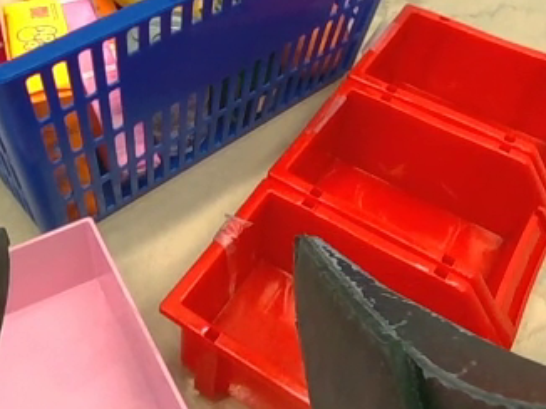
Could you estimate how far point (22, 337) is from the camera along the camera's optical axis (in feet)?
1.392

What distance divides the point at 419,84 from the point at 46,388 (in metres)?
0.408

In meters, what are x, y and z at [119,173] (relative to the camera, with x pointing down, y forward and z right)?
(-0.022, 0.456, -0.109)

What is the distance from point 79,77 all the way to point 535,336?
0.348 m

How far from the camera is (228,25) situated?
0.426 metres

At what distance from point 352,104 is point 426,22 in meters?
0.122

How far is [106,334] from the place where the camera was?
0.433 metres

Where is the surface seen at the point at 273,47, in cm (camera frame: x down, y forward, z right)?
(-11.8, 48.7, 0.0)

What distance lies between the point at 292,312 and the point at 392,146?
5.95 inches

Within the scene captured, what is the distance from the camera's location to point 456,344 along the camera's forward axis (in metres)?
0.092

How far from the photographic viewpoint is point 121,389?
0.412 m

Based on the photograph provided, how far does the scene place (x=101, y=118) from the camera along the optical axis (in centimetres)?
40.0

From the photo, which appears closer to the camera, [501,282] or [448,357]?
[448,357]

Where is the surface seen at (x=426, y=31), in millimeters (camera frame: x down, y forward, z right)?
(-149, 570, 130)

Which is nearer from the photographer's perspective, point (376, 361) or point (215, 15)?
point (376, 361)

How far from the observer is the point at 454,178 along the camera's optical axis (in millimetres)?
505

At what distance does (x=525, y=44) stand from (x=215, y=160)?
353mm

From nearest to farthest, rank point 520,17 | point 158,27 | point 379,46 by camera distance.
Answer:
point 158,27
point 379,46
point 520,17

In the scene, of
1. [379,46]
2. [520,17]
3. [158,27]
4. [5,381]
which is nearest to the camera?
[158,27]

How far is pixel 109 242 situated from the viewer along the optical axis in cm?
48.2

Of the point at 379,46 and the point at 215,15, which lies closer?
the point at 215,15

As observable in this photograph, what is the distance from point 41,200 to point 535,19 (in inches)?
21.64

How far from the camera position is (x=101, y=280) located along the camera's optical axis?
0.441m
